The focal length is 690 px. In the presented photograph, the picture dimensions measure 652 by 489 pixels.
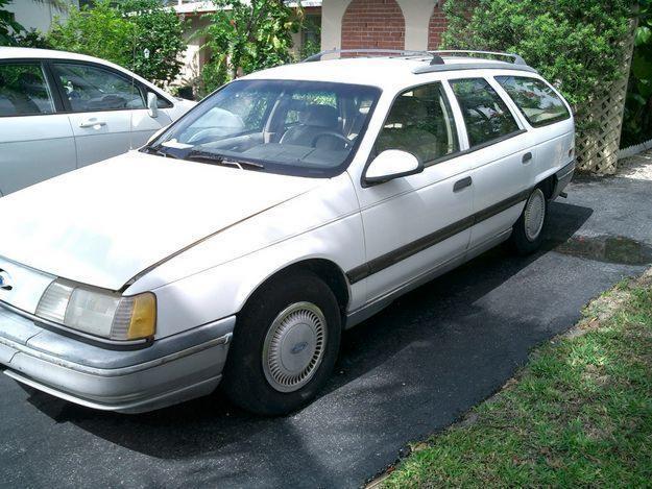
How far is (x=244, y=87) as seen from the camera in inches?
192

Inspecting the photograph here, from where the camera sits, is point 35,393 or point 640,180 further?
point 640,180

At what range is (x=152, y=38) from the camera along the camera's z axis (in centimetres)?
1577

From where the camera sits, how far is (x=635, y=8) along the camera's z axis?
863cm

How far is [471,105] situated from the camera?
4984 mm

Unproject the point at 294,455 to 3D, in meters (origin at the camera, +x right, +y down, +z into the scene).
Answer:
(-0.15, 1.01, 3.31)

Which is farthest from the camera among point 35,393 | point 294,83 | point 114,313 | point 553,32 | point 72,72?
point 553,32

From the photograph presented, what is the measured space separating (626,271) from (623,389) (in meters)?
2.25

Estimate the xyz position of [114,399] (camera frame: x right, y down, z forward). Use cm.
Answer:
(-92, 67, 301)

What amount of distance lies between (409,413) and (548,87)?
3888mm

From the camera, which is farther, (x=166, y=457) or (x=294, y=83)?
(x=294, y=83)

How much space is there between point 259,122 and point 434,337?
5.96 feet

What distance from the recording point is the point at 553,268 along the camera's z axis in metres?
5.89

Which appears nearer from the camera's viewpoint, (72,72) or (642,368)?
(642,368)

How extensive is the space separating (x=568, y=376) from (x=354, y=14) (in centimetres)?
1021

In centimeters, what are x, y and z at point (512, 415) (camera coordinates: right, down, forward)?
(96, 88, 354)

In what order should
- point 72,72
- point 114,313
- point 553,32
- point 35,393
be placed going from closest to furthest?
point 114,313 < point 35,393 < point 72,72 < point 553,32

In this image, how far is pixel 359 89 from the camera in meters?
4.33

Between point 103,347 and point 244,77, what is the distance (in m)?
2.65

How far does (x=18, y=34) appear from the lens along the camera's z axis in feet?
37.0

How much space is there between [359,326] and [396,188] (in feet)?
3.76

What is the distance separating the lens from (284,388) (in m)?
3.58

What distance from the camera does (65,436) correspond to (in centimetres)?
347
